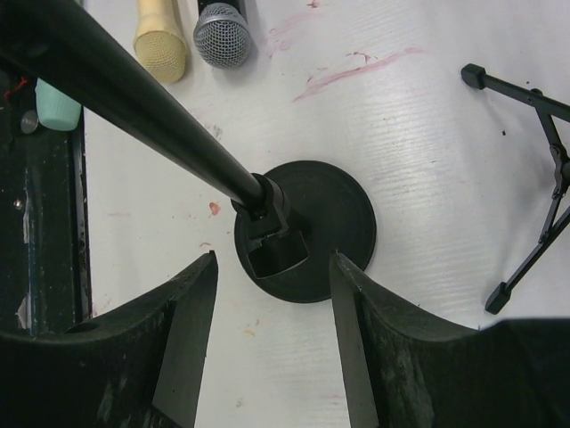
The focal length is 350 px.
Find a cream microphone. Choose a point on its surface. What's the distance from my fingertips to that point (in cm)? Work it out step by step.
Where the fingertips would meet: at (273, 262), depth ≈ 14.9 cm
Cream microphone: at (158, 40), depth ≈ 32.2 cm
Ahead = object depth - fingertip depth = 32.2 - 14.9 = 17.3 cm
Right of the fingertips ≈ -11.3 cm
Down from the fingertips ≈ -18.2 cm
Total distance = sqrt(ahead^2 + right^2 + down^2) = sqrt(17.3^2 + (-11.3)^2 + (-18.2)^2) = 27.5 cm
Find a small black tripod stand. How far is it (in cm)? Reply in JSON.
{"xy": [474, 75], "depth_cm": 25.2}
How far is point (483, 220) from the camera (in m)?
0.255
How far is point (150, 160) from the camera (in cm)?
36.3
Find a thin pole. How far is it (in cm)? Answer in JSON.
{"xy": [50, 37], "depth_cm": 4.7}
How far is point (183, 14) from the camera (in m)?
0.367
